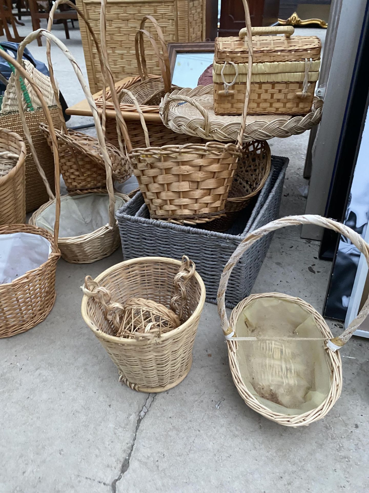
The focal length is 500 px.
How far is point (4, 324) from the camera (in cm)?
124.9
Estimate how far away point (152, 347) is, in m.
1.01
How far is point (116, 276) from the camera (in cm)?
119.8
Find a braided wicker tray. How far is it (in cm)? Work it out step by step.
Pixel: (228, 124)
Edge pixels: (159, 111), (316, 124)
Size in pixels = √((316 − 159)² + (124 − 111)²) = 158 px
Real size ≈ 40.2 cm
Distance from the camera = focal length × real size / size in pixels = 500 × 40.2 / 158 = 127.2 cm
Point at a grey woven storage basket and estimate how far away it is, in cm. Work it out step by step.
Pixel: (204, 240)
Edge pixels: (123, 246), (270, 235)
Size in pixels = √((270 − 123)² + (246 − 235)²) = 147 px
Real size ≈ 38.4 cm
Distance from the camera = focal length × real size / size in pixels = 500 × 38.4 / 147 = 130.6 cm
